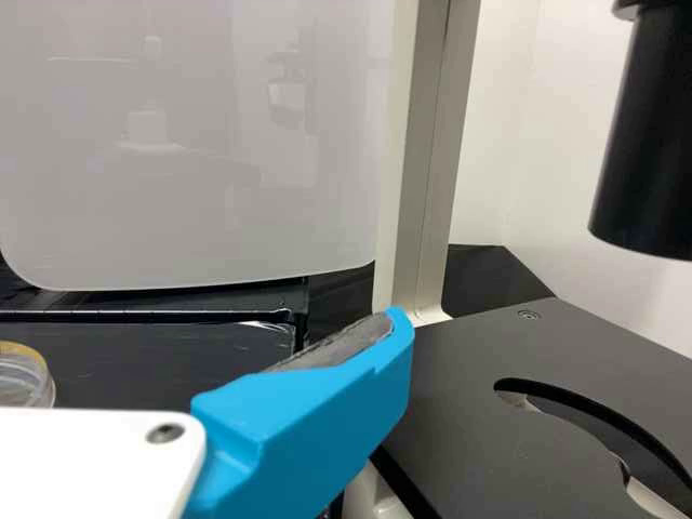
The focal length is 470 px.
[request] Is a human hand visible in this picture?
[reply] No, there is no human hand in view.
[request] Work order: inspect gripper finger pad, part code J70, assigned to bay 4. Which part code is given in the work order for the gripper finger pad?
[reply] J70
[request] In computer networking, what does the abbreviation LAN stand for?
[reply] Local area network
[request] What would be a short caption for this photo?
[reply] Blue gripper finger at a lab bench
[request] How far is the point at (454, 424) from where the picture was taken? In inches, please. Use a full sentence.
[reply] The estimated depth of the point at (454, 424) from the camera is 7.3 in.
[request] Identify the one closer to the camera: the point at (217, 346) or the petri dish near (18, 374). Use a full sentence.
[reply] Between the petri dish near (18, 374) and the point at (217, 346), the nearer to the camera turns out to be the petri dish near (18, 374).
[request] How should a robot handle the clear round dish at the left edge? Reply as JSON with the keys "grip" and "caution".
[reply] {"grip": "hold it gently by opposite sides of the rim", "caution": "keep it level and avoid squeezing hard enough to crack it"}
